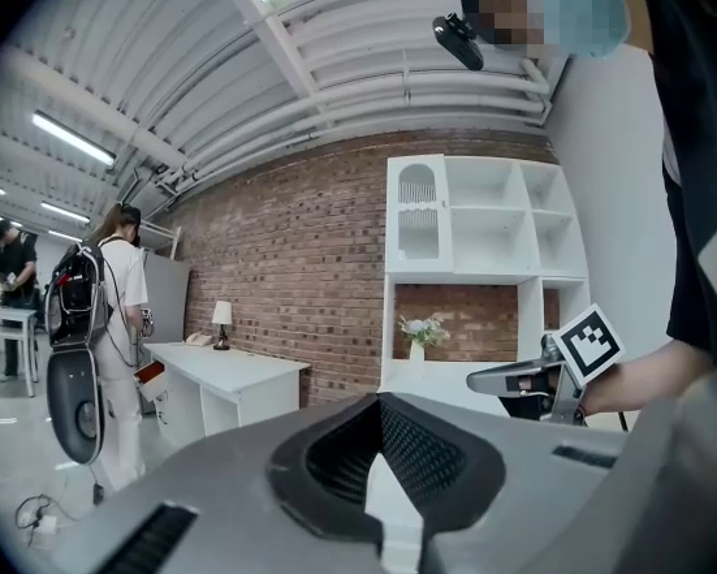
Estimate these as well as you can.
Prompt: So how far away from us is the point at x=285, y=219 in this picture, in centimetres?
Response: 154.6 cm

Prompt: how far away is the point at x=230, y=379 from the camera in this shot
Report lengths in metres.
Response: 0.801 m

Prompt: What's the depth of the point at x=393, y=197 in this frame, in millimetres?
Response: 933 mm

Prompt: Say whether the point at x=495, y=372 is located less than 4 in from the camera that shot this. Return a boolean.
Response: false

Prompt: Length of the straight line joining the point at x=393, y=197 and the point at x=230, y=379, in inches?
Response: 46.9 in

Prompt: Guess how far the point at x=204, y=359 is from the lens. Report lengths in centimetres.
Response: 104.5 cm

